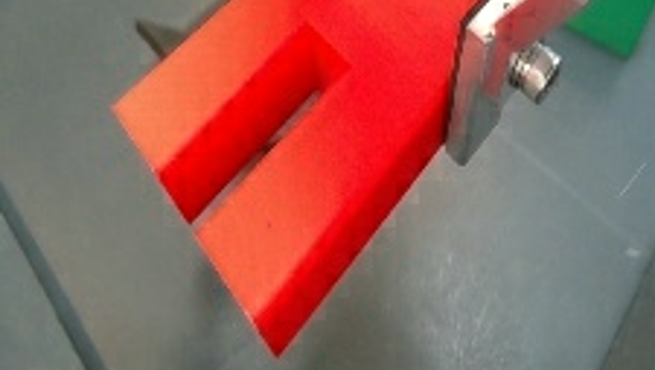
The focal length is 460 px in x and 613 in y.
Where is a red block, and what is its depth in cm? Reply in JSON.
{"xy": [365, 10], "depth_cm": 13.7}
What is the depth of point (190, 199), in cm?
13.3
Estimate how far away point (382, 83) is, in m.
0.13
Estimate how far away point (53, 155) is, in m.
0.32
